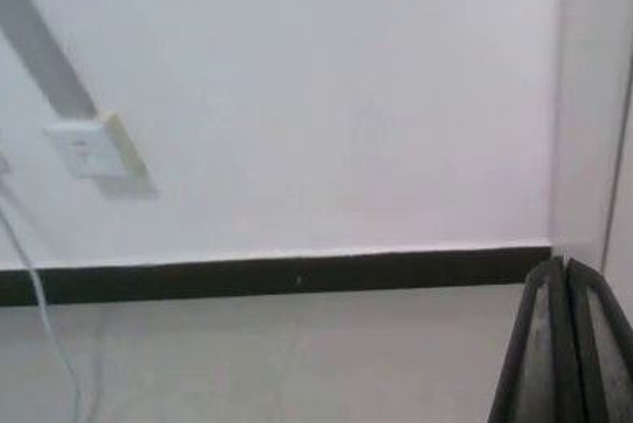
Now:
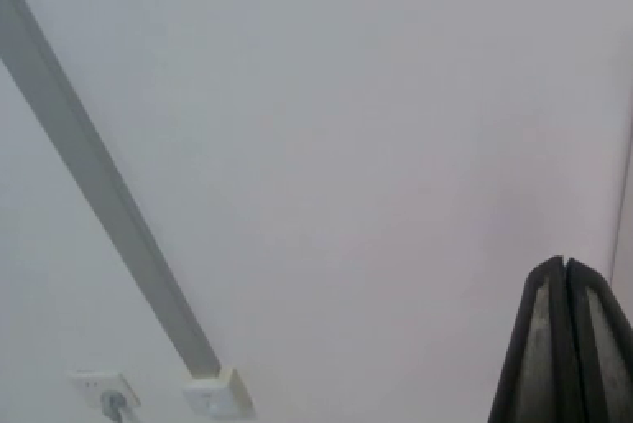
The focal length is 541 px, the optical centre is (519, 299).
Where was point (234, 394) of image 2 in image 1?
[118, 148]
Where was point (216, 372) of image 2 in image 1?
[89, 113]
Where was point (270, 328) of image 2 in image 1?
[146, 43]
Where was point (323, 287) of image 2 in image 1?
out of view
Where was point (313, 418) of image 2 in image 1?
[222, 198]
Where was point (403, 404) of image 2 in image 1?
[326, 177]
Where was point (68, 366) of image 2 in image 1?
out of view
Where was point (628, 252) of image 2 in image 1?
out of view
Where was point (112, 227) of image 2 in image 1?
out of view
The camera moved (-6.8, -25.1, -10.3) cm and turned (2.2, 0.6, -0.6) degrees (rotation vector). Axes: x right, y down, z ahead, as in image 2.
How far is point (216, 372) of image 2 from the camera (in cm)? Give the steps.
In image 1: (89, 113)
Lens distortion: small
Without the rotation = (89, 113) rotated by (-2.2, -0.6, 0.6) degrees = (87, 130)
Parallax in y = 130 - 372 = -242 px
Pixels from centre = 130 - 299 = -169 px
Depth = (focal length × move down - pixels from centre × move ahead) / parallax = (541 × (-25.1) - (-169) × (-10.3)) / (-242) = (-13579.1 - 1740.7) / (-242) = -15319.8 / (-242) = 63.3 cm
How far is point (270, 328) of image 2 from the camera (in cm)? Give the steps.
In image 1: (146, 43)
Lens distortion: small
Without the rotation = (146, 43) rotated by (-2.2, -0.6, 0.6) degrees = (147, 62)
Parallax in y = 62 - 328 = -266 px
Pixels from centre = 62 - 299 = -237 px
Depth = (focal length × move down - pixels from centre × move ahead) / parallax = (541 × (-25.1) - (-237) × (-10.3)) / (-266) = (-13579.1 - 2441.1) / (-266) = -16020.2 / (-266) = 60.2 cm
